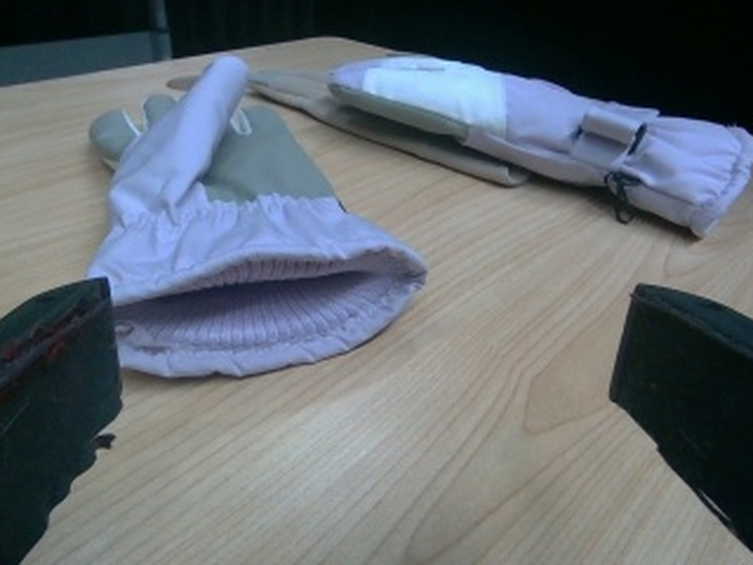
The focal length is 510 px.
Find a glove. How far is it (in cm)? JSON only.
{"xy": [671, 163], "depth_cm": 25.0}
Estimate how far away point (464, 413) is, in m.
0.16
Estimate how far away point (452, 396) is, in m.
0.17
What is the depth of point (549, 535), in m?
0.13
